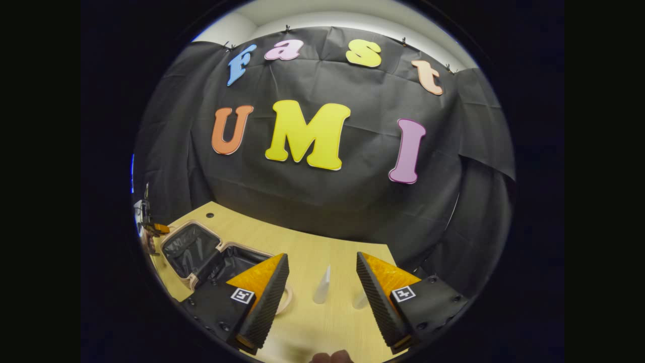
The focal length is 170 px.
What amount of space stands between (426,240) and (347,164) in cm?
66.7

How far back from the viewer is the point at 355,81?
0.558 meters

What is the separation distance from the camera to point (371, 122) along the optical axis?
0.622 meters

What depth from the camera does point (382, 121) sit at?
611mm

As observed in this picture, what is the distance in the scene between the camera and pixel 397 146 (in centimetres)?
63.5

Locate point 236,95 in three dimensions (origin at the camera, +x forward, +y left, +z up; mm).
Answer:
(626, 446, 607)

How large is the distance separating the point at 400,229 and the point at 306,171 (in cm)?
57.9

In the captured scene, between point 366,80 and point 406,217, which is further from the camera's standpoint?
point 406,217

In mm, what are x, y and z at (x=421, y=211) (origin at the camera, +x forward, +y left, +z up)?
(730, -510, -83)

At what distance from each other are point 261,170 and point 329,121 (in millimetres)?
413

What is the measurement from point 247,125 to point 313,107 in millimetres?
343

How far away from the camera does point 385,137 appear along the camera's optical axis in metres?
0.634

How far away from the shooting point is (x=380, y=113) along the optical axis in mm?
598

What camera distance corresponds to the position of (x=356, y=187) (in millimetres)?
723

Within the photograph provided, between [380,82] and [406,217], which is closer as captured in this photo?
[380,82]

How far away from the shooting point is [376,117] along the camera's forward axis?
0.608m

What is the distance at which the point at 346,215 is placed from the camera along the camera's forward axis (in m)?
0.789

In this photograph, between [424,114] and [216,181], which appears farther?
[216,181]

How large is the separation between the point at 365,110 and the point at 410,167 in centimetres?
34.6

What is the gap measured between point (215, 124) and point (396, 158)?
0.965m

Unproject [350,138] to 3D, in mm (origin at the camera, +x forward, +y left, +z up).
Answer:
(663, -126, 282)
